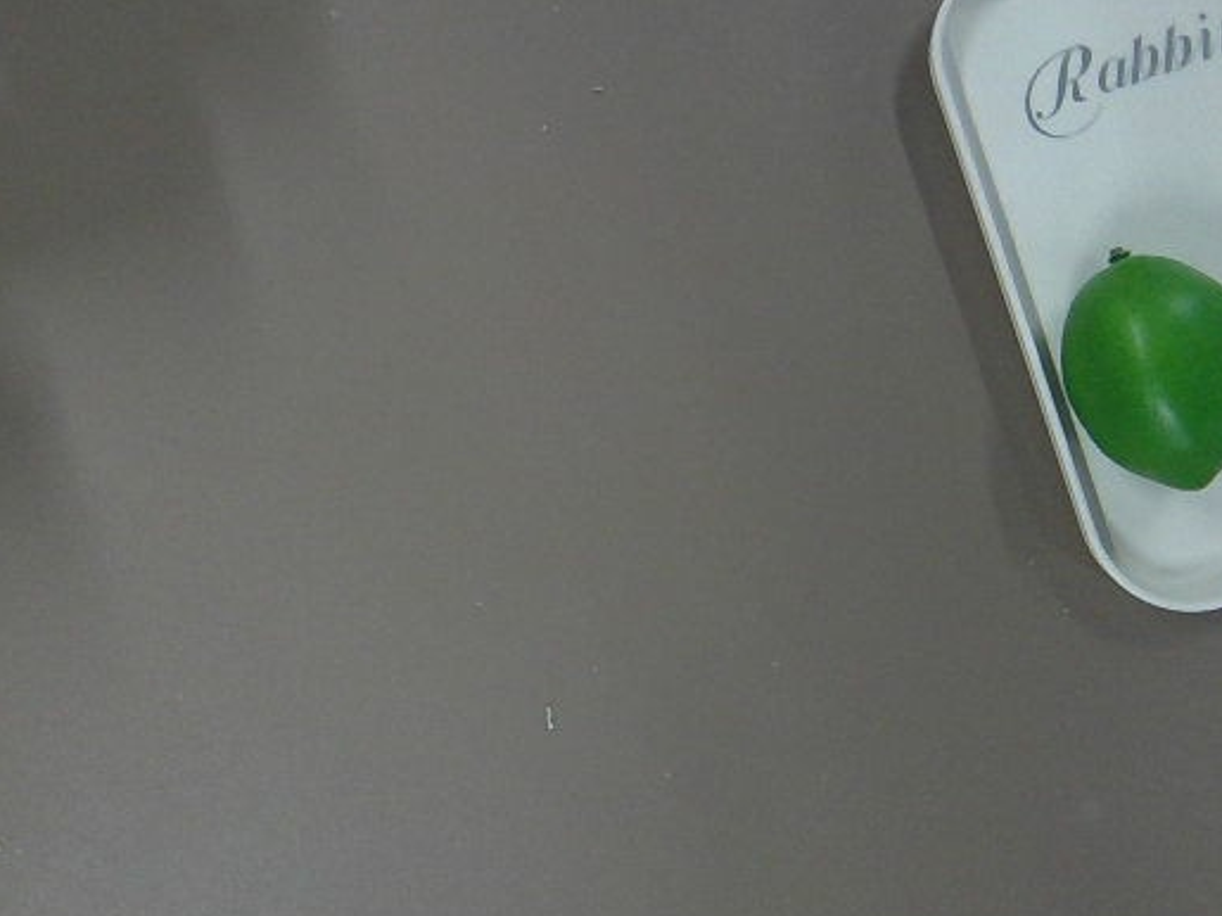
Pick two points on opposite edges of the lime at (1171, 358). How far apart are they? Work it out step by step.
Physical size ≈ 5.9 cm
Edge pixels: (1106, 457), (1221, 285)
Size in pixels = √((1221 - 1106)² + (457 - 285)²) = 207 px
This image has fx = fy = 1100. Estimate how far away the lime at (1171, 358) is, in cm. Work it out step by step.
Depth = focal length · physical size / size in pixels = 1100 · 5.9 / 207 = 31.4 cm
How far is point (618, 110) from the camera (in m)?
0.36
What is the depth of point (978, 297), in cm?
36.3
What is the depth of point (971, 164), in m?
0.35
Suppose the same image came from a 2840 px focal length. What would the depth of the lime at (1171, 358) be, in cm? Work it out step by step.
Depth = focal length · physical size / size in pixels = 2840 · 5.9 / 207 = 80.9 cm
